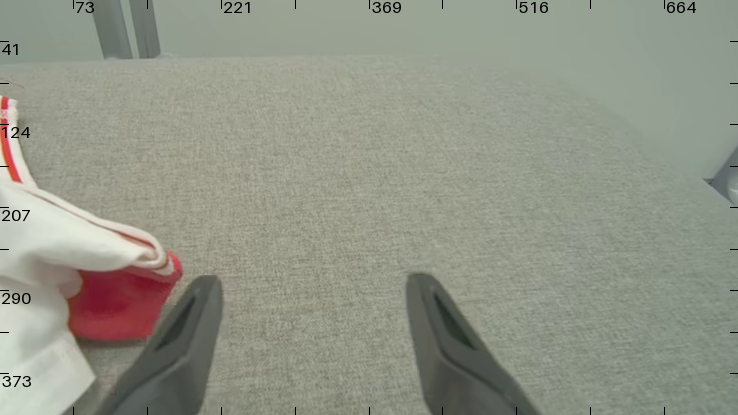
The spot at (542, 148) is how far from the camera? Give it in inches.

It's 11.7 inches away.

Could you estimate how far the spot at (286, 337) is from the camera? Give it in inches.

Close to 6.2 inches.

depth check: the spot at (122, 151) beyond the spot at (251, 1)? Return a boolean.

false

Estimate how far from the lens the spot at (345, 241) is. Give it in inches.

It's roughly 7.9 inches from the lens.

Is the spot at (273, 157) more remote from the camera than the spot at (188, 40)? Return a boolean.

false

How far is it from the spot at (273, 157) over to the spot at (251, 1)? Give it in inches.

My estimate is 18.2 inches.

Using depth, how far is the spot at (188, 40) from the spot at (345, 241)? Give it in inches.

roughly 21.5 inches

